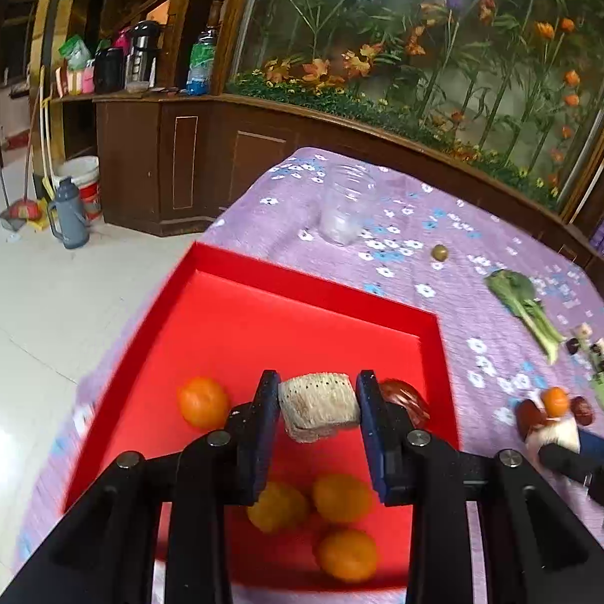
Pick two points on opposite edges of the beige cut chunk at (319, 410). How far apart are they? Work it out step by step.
Actual span ≈ 2.6 cm
Opposite edges: (309, 373), (327, 437)
Span in the image = √((327 - 309)² + (437 - 373)²) = 66 px
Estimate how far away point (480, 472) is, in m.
0.06
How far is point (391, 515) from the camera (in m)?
0.17
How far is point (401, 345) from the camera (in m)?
0.29
